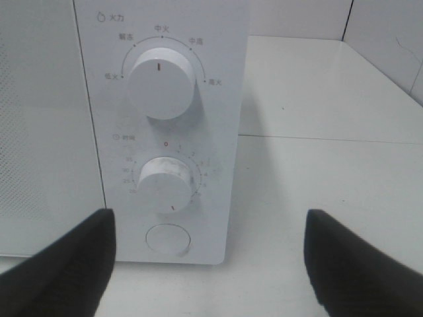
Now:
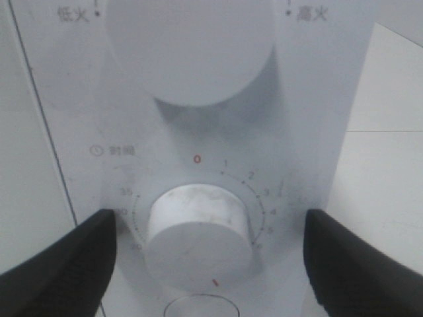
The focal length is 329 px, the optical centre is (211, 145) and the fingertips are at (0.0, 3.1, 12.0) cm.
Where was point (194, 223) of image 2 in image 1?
[161, 174]
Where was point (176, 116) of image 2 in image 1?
[156, 122]
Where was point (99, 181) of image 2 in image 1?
[115, 152]
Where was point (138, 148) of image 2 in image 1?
[136, 137]
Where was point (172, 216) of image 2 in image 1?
[151, 171]
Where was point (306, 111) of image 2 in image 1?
[217, 124]
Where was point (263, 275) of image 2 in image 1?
[202, 212]
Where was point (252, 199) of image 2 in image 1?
[194, 167]
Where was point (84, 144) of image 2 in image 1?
[110, 133]
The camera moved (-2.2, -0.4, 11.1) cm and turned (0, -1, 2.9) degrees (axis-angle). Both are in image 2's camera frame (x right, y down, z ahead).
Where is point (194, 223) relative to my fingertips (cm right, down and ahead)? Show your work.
In image 1: (161, 174)
Lens distortion: small
Corrected for the turn = (161, 174) rotated by (0, 1, -2.9) degrees = (168, 176)
Disparity in y = 176 - 223 = -47 px
Pixels from centre = 176 - 145 = 31 px
Depth = (focal length * move down - pixels from centre * move ahead) / disparity = (329 * (-0.4) - 31 * 11.1) / (-47) = (-131.6 - 344.1) / (-47) = -475.7 / (-47) = 10.1 cm
Right of the camera = (x - centre x) * depth / focal length = (194 - 211) * 10.1 / 329 = -0.5 cm
Down from the camera = (y - centre y) * depth / focal length = (223 - 145) * 10.1 / 329 = 2.4 cm
From the fingertips = (right, down, depth) - fingertips = (-0.5, 2.4, 10.1) - (0.0, 3.1, 12.0) = (-0.5, -0.7, -1.9) cm
Between the fingers? maybe
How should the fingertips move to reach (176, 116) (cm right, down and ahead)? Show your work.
In image 1: (156, 122)
Lens distortion: small, but there's too little parallax to triangulate reliably
Depth by eye: about 10.1 cm
Right of the camera = (x - centre x) * depth / focal length = (176 - 211) * 10.1 / 329 = -1.1 cm
Down from the camera = (y - centre y) * depth / focal length = (116 - 145) * 10.1 / 329 = -0.9 cm
From the fingertips = (right, down, depth) - fingertips = (-1.1, -0.9, 10.1) - (0.0, 3.1, 12.0) = (-1.1, -4.0, -1.9) cm
Between the fingers? no
